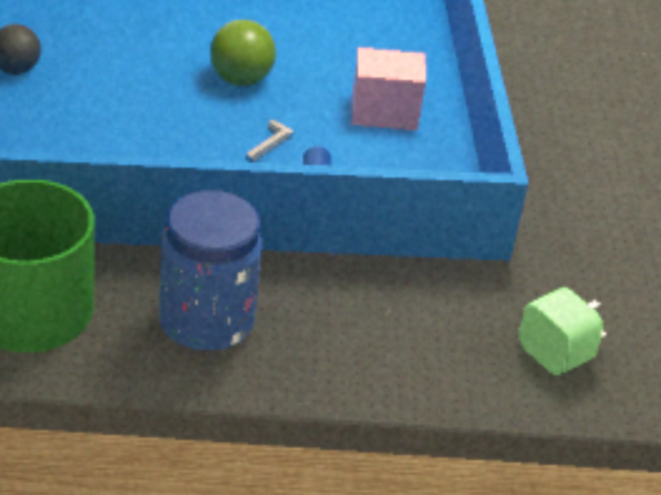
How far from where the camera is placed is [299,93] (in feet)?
4.239

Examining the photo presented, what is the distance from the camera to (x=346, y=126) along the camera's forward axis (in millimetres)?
1263

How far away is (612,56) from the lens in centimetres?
139.2

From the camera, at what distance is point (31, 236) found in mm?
1076

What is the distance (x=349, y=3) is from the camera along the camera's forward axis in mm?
1411

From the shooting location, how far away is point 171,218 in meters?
1.006

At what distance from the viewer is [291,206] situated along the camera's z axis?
1.112m

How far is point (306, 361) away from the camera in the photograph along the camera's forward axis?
1.055m

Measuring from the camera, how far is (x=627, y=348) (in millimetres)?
1097
